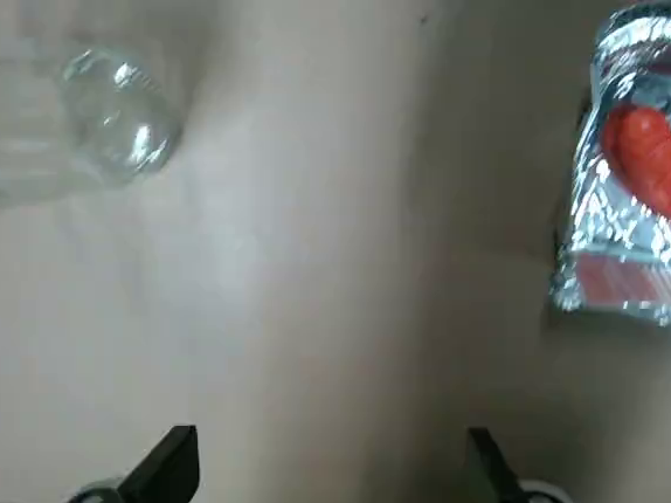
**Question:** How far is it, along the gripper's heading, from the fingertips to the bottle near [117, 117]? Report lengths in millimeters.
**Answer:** 148 millimeters.

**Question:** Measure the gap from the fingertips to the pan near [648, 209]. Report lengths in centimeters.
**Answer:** 25.3 centimeters.

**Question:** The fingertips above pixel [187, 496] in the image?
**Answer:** Yes.

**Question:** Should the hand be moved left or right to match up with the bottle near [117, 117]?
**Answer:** Left.

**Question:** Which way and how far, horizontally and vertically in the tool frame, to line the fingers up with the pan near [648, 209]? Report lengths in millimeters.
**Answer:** 190 millimeters right / 83 millimeters up.

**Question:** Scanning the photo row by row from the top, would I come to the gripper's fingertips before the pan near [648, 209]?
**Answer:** No.

